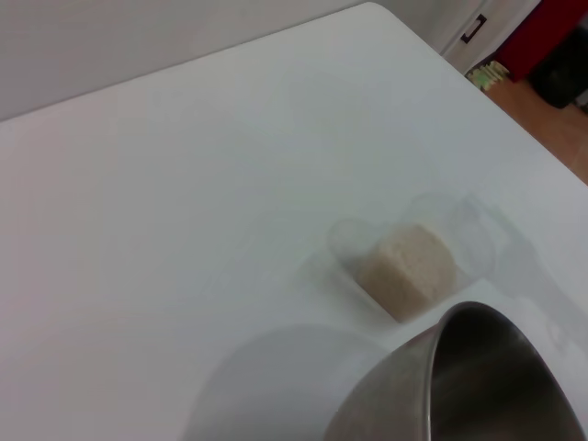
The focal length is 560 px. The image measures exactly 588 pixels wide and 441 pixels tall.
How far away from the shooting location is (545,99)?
9.281ft

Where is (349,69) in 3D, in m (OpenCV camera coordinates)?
(0.066, -0.166, 0.606)

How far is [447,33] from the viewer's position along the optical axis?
1.351 meters

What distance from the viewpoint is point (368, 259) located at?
41.2 centimetres

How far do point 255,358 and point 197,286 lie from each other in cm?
5.9

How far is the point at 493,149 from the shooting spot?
2.106 feet

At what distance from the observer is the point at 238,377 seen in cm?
33.3

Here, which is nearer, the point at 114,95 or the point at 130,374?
the point at 130,374

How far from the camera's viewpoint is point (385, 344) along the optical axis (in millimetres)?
398

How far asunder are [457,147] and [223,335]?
37.7 centimetres

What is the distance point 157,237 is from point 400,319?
0.185m

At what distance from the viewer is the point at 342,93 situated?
1.873ft

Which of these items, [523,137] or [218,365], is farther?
[523,137]

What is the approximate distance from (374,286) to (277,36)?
0.988 feet

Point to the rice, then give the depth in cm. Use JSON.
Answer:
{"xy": [409, 268], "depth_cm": 39.8}

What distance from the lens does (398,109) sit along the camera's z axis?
1.967 ft

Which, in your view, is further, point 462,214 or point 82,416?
point 462,214

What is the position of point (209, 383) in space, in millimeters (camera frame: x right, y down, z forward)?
(-45, 92, 322)
